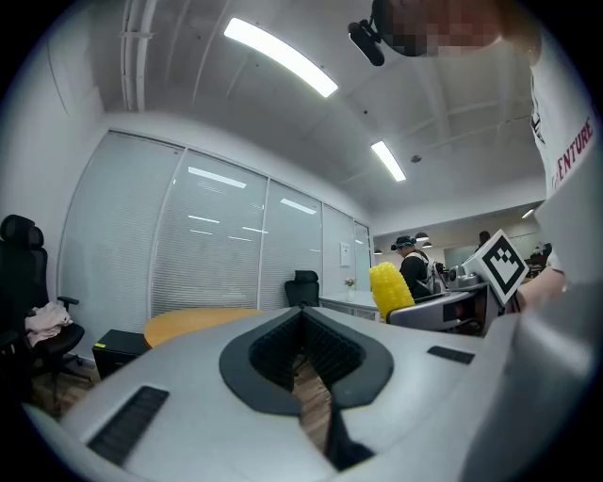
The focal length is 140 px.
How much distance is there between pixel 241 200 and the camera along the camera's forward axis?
5.304 feet

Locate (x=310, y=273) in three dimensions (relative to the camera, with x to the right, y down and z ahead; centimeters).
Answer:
(12.5, 45.9, 187.5)

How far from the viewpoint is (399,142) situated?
2.361m

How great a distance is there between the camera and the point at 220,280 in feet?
4.364

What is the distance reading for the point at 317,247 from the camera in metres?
2.323

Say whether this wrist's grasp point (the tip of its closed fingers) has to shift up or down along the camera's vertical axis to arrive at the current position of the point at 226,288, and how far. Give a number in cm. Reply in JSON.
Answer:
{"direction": "down", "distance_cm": 46.4}

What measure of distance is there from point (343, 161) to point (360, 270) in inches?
103.50

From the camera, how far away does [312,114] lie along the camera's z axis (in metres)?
2.076

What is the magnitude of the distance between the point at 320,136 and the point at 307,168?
789 millimetres

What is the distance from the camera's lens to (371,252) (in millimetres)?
3695

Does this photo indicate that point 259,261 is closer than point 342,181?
Yes

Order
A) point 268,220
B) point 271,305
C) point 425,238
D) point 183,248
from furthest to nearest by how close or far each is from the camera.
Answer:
point 425,238
point 268,220
point 271,305
point 183,248

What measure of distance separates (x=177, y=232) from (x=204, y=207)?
0.380 metres

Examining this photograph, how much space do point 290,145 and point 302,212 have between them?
132.6 centimetres

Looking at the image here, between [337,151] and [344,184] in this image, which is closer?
[337,151]

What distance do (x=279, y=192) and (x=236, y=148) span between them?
2.862 feet

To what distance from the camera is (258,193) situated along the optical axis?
1.781 metres

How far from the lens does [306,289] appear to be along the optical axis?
6.061ft

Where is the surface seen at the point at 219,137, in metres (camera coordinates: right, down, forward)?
(-1.087, -1.351, 1.495)

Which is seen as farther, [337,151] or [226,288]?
[337,151]

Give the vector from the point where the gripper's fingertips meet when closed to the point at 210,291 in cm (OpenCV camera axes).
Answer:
(-91.7, 47.0, 113.3)

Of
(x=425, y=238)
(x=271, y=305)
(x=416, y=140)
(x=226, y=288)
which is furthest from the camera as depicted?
(x=425, y=238)

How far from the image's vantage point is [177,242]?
1117 millimetres

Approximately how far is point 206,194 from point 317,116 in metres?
2.321

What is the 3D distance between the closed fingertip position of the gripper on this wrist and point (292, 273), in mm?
1845

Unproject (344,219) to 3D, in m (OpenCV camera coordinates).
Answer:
(0.947, -0.432, 3.023)

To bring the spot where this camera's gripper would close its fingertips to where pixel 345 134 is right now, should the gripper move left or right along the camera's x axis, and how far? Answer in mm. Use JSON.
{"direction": "right", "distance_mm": 882}
